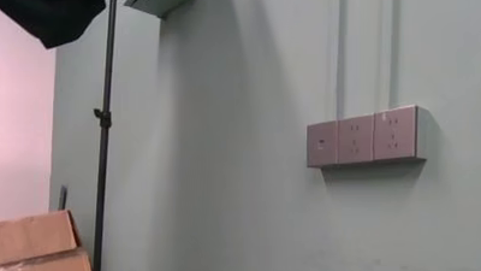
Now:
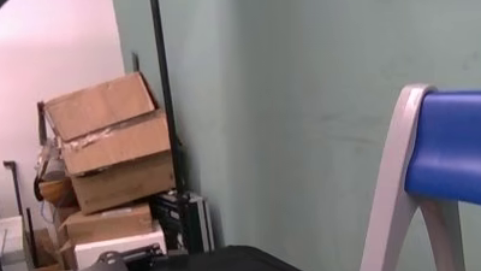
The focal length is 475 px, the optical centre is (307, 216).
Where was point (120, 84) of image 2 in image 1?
[45, 220]
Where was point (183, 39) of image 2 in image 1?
[118, 187]
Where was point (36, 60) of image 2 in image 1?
out of view
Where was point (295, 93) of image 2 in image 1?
[220, 259]
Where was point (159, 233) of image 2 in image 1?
out of view
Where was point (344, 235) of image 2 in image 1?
out of view
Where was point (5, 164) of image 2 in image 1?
out of view
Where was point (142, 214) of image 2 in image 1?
out of view
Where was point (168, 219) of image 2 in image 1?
out of view
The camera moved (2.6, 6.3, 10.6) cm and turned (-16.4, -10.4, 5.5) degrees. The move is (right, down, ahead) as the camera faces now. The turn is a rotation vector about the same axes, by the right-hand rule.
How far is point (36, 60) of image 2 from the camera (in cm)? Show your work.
Same point in image 1: out of view, so can't triangulate
Estimated depth: about 225.8 cm
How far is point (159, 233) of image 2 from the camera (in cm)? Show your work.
Same point in image 1: out of view, so can't triangulate
Estimated depth: about 172.6 cm
